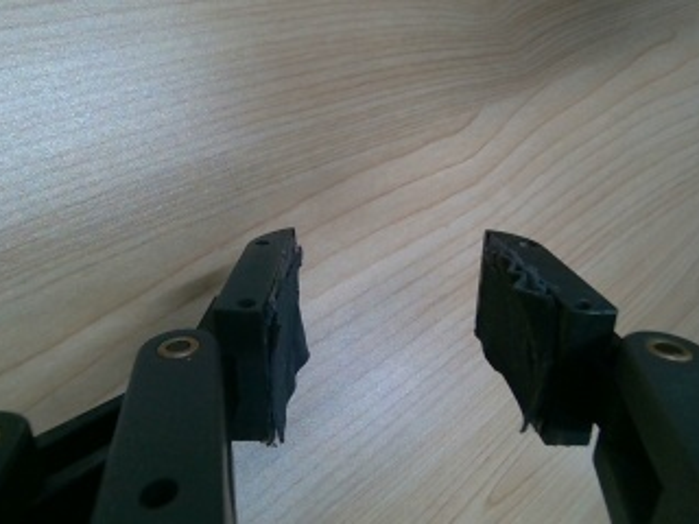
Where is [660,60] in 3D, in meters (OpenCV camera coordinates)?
(0.151, -0.098, 0.231)

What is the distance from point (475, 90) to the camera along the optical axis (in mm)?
163

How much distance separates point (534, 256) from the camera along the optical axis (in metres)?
0.092

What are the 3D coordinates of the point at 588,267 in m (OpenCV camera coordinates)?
(0.102, 0.002, 0.203)

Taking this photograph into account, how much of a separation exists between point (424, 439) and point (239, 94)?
11.9 centimetres

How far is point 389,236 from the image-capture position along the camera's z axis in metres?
0.145

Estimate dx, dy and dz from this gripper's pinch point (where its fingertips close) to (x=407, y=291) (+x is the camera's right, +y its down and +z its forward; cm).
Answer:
(1.0, 0.7, 3.8)

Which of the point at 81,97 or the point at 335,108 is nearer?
the point at 81,97

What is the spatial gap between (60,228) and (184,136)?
0.034m

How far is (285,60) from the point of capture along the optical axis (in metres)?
0.125

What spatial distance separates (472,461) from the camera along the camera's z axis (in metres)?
0.167

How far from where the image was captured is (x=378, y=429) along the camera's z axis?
0.475ft

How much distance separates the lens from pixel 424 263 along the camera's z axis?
0.153 meters

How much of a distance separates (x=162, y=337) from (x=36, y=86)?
6.3 centimetres

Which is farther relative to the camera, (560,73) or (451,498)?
(560,73)

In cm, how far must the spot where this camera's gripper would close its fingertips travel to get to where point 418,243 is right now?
4.3

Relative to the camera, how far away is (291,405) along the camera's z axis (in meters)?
0.128

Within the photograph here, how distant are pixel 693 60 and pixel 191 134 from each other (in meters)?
0.268

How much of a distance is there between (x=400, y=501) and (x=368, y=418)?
32mm

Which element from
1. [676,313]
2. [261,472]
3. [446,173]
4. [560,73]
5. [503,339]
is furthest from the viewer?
[676,313]

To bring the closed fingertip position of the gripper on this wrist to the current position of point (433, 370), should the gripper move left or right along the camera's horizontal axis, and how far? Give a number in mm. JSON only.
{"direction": "right", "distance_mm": 19}

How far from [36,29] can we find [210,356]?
79 millimetres

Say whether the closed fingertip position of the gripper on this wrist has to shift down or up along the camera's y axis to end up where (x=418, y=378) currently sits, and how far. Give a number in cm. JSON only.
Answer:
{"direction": "down", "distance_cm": 3.6}

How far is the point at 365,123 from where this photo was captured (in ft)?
0.456

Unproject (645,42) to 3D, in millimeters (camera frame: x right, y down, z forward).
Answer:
(139, -103, 223)

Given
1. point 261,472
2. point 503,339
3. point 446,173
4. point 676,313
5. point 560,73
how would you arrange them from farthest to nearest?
point 676,313, point 560,73, point 446,173, point 261,472, point 503,339
